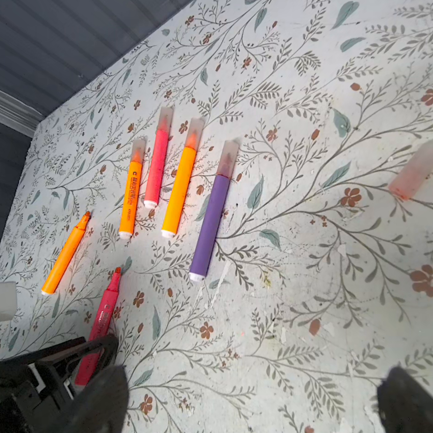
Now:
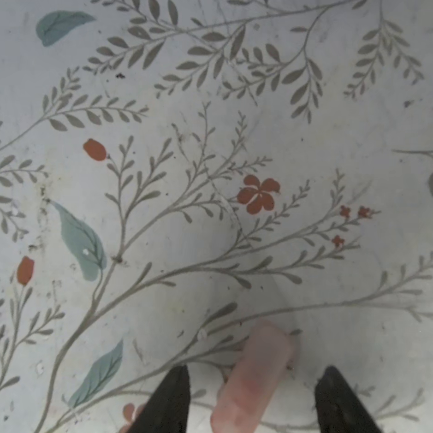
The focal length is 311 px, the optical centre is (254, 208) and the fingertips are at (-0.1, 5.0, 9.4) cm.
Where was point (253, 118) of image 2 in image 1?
out of view
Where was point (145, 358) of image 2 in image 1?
[360, 169]
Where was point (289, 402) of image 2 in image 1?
out of view
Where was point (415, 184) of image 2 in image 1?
out of view
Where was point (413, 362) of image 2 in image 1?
out of view
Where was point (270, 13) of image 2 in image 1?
out of view
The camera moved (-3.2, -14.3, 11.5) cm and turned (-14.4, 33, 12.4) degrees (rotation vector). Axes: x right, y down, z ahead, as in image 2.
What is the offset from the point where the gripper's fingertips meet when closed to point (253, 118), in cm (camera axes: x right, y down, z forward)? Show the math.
Same point in image 1: out of view, so can't triangulate
Estimated depth ~ 11.5 cm
Right of the camera ~ -0.1 cm
Down from the camera ~ -3.1 cm
Offset = (right, down, depth) - fingertips = (-0.1, -3.1, 11.5) - (-0.1, 5.0, 9.4) = (0.0, -8.1, 2.1) cm
Between the fingers? no
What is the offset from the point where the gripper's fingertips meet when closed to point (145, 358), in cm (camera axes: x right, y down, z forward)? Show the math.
Same point in image 1: (360, 169)
Lens distortion: small
Without the rotation = (360, 169) rotated by (14.4, -33, -12.4) degrees = (156, 82)
Shift in y = 82 - 358 = -276 px
Pixels from centre = 82 - 208 = -126 px
Depth = (focal length * move down - pixels from centre * move ahead) / shift = (311 * (-14.3) - (-126) * 11.5) / (-276) = (-4447.3 - (-1449)) / (-276) = -2998.3 / (-276) = 10.9 cm
Right of the camera ~ -3.8 cm
Down from the camera ~ 5.0 cm
Offset = (right, down, depth) - fingertips = (-3.8, 5.0, 10.9) - (-0.1, 5.0, 9.4) = (-3.7, 0.0, 1.5) cm
Between the fingers? maybe
